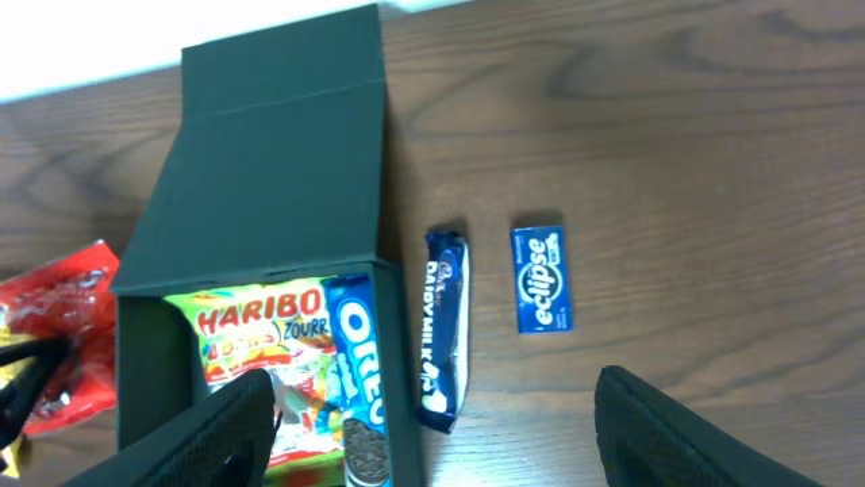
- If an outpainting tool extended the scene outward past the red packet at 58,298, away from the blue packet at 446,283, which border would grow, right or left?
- left
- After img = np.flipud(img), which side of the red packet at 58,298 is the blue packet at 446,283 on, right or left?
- right
